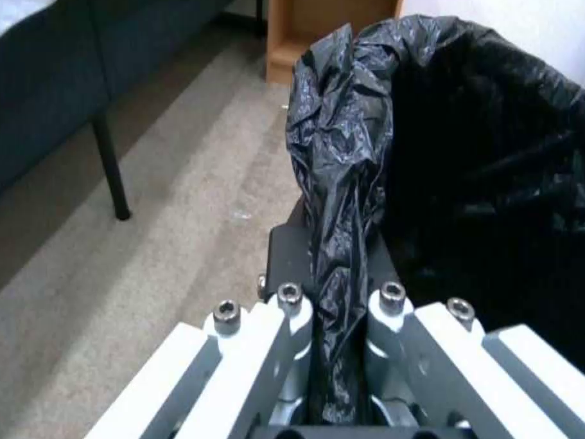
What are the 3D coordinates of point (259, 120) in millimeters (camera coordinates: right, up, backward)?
(-97, 216, -916)

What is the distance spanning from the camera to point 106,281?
538 mm

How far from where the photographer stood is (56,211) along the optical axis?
0.622 meters

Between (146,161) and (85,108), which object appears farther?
(146,161)

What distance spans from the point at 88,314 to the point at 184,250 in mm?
171

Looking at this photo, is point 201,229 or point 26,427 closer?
point 26,427

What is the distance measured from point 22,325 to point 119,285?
137 millimetres

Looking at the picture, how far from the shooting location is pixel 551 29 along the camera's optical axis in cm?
98.4

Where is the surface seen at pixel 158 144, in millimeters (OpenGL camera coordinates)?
(-338, 141, -792)

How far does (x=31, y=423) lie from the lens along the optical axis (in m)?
0.398

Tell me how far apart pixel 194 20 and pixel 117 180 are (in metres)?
0.347

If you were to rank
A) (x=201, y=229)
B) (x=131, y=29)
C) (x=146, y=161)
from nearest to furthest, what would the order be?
(x=131, y=29) < (x=201, y=229) < (x=146, y=161)

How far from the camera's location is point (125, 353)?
18.32 inches

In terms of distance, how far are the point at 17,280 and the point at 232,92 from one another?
2.204ft

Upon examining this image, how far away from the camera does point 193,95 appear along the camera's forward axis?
0.964 meters

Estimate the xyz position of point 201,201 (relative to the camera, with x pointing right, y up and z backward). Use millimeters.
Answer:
(-197, 29, -684)

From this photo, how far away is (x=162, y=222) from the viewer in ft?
2.074

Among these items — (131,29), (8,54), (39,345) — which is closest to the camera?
(8,54)

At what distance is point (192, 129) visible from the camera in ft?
2.787

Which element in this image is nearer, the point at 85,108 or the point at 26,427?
the point at 26,427

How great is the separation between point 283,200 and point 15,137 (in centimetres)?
46.4

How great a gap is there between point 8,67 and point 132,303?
0.958ft

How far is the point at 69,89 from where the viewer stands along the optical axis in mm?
429
